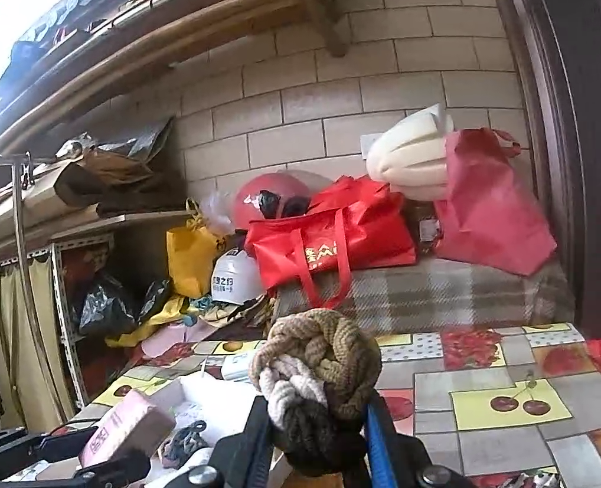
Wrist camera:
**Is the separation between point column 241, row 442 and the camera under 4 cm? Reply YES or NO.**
NO

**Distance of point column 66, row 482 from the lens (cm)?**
Close to 12.8 cm.

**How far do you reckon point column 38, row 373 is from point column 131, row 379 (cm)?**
Around 86.1 cm.

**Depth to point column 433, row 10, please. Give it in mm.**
I'd estimate 1033 mm.

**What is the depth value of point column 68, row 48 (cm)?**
91.6 cm or so.

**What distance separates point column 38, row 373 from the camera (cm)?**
Somewhere near 108.2 cm.

